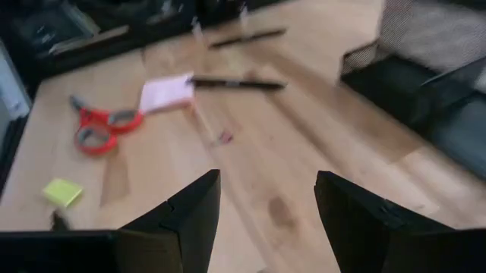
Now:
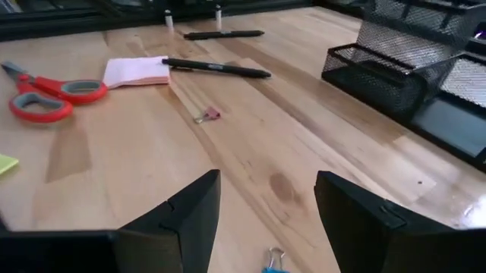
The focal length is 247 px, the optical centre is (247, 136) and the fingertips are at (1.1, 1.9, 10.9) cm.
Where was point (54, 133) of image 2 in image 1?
[104, 162]
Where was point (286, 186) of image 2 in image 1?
[283, 209]
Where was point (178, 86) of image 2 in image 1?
[200, 105]
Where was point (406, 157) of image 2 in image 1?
[412, 177]
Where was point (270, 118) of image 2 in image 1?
[280, 136]
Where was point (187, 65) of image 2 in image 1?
[209, 81]
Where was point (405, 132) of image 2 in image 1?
[419, 146]
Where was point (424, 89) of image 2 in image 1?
[438, 100]
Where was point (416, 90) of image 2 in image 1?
[429, 101]
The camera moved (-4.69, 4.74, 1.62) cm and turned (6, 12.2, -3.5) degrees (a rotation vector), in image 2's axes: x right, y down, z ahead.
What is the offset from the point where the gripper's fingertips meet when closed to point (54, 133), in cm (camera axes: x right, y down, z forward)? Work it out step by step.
Same point in image 1: (104, 162)
Lens distortion: small
With the camera's turn undone = (104, 162) rotated by (-6, -12.2, 3.5) degrees = (17, 183)
Shift in y = 183 - 133 = 50 px
Pixels from centre = 183 - 136 = 47 px
Depth = (focal length · move down - pixels from centre · move ahead) / shift = (247 · 4.74 - 47 · 1.62) / 50 = (1170.78 - 76.14) / 50 = 1094.64 / 50 = 21.9 cm
Right of the camera ≈ -17.5 cm
Down from the camera ≈ -0.3 cm
From the fingertips = (right, down, depth) - fingertips = (-17.5, -0.3, 21.9) - (1.1, 1.9, 10.9) = (-18.6, -2.2, 11.0) cm
Between the fingers? no
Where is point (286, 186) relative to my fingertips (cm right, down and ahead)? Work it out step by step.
Same point in image 1: (283, 209)
Lens distortion: small
With the camera's turn undone = (283, 209) rotated by (-6, -12.2, 3.5) degrees = (225, 238)
Shift in x = 225 - 286 = -61 px
Pixels from centre = 225 - 247 = -22 px
Depth = (focal length · move right - pixels from centre · move ahead) / shift = (247 · (-4.69) - (-22) · 1.62) / (-61) = (-1158.43 - (-35.64)) / (-61) = -1122.79 / (-61) = 18.4 cm
Right of the camera = (x - centre x) · depth / focal length = (286 - 247) · 18.4 / 247 = 2.9 cm
Down from the camera = (y - centre y) · depth / focal length = (186 - 136) · 18.4 / 247 = 3.7 cm
From the fingertips = (right, down, depth) - fingertips = (2.9, 3.7, 18.4) - (1.1, 1.9, 10.9) = (1.8, 1.8, 7.5) cm
Between the fingers? no
